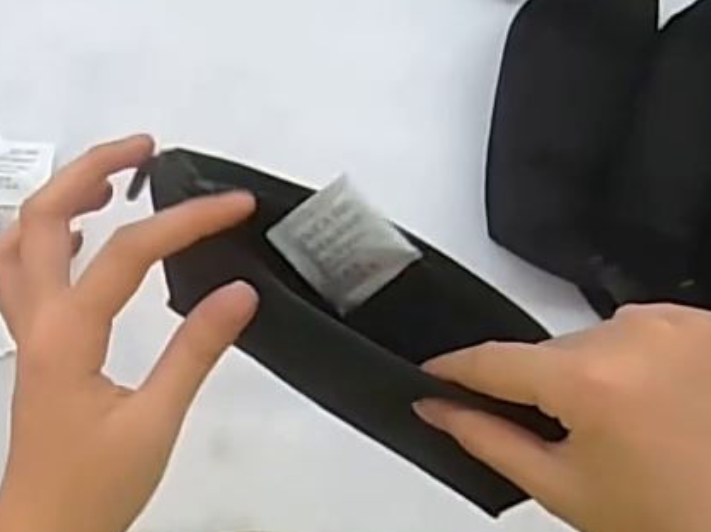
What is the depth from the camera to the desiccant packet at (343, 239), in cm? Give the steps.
Edge pixels: (300, 203), (382, 290)
Physical size across the view ≈ 4.3 cm
Size in pixels = √((382 - 300)² + (290 - 203)²) = 120 px
Focal length ≈ 950 px
Distance = focal length · physical size / size in pixels = 950 · 4.3 / 120 = 34.0 cm
